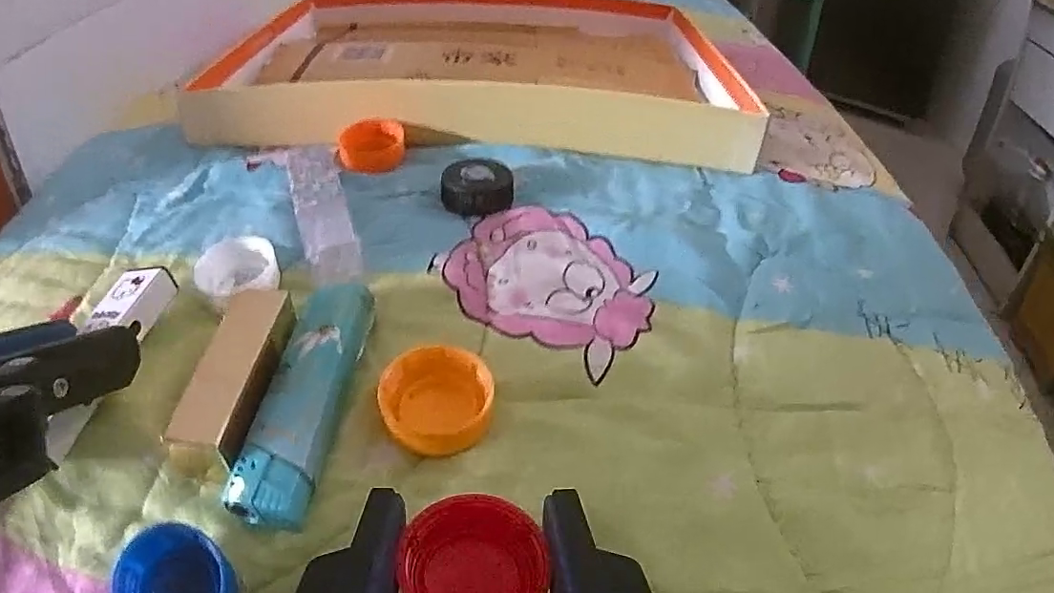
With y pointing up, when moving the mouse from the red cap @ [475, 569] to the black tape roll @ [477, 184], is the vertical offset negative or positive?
positive
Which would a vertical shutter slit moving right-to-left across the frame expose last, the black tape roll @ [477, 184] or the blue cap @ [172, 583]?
the blue cap
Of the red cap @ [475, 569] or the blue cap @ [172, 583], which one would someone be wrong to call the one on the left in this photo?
the red cap
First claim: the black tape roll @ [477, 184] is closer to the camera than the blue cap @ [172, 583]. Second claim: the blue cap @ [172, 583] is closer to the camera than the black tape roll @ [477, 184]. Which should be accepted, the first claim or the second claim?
the second claim
